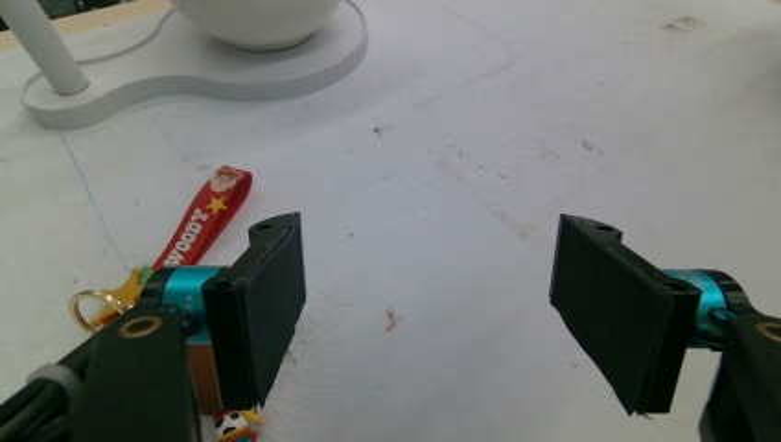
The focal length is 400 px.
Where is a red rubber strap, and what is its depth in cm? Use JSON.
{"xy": [220, 197], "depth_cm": 20.9}
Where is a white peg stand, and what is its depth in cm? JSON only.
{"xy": [183, 63], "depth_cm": 28.7}
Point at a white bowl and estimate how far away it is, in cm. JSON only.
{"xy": [262, 24], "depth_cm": 26.5}
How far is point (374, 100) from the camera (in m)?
0.297
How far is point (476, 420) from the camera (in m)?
0.162
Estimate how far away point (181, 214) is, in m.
0.218
